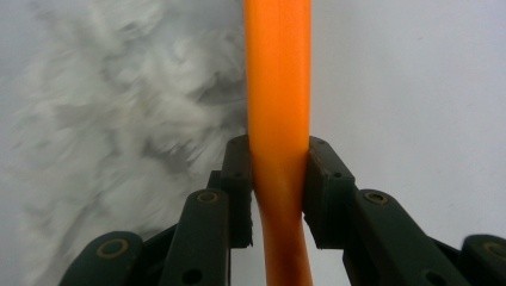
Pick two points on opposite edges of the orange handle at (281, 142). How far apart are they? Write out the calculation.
Actual size ≈ 2.1 cm
Edges: (250, 143), (309, 142)
Size in the image = sqrt((309 - 250)^2 + (143 - 142)^2) = 59 px
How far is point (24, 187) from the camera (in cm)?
14.2
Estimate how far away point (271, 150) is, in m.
0.09
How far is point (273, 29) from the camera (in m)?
0.08
